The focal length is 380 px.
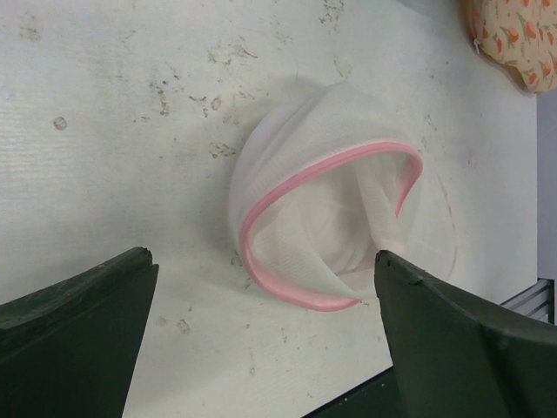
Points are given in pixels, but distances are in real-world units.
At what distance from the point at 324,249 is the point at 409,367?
0.737ft

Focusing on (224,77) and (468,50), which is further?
(468,50)

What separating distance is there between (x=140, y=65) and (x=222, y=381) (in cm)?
22.1

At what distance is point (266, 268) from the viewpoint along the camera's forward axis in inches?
9.01

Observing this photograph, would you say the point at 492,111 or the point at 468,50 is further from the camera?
the point at 492,111

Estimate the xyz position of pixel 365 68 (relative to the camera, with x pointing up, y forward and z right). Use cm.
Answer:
(13.5, 36.3, 8.4)

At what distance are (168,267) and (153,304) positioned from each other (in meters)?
0.024

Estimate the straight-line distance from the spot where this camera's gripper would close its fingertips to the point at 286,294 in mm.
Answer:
107

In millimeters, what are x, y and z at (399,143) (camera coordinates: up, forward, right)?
(37, 215, 68)

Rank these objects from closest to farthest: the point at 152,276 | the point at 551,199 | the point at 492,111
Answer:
the point at 152,276 < the point at 492,111 < the point at 551,199

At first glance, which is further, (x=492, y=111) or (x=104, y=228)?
(x=492, y=111)

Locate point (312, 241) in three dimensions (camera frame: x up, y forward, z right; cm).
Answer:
(-2.8, 32.3, 2.9)

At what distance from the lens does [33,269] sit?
196mm

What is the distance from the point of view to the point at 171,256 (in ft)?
0.799

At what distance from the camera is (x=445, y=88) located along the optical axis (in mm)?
457

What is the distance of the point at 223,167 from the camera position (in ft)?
0.876

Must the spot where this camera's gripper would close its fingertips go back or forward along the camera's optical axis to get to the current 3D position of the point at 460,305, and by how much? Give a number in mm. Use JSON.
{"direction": "back", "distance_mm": 61}

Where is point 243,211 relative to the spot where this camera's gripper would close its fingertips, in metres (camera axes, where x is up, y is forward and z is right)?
(0.018, 0.047, -0.012)

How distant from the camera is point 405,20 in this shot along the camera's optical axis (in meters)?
0.402

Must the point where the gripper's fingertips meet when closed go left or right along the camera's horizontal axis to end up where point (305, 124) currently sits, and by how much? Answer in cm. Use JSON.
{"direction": "right", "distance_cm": 2.1}

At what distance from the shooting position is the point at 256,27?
282 millimetres

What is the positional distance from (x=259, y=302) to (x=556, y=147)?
66.7 cm

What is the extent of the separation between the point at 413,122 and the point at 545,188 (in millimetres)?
445

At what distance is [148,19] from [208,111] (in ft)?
0.214

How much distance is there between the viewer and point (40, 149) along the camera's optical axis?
0.197 m

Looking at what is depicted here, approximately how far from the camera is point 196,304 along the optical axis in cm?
25.5

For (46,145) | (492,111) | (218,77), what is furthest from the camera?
(492,111)
